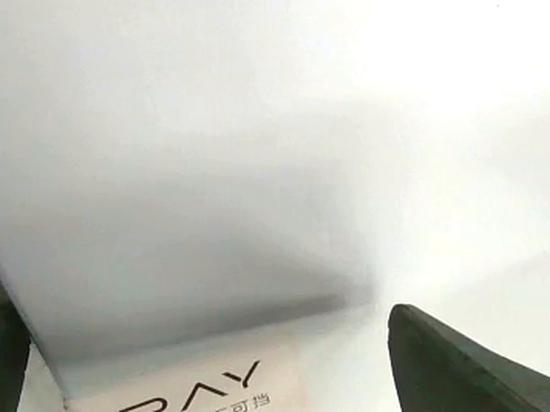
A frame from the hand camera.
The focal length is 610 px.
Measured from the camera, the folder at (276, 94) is 0.129 m away.
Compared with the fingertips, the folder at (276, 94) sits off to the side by 0.016 m right.
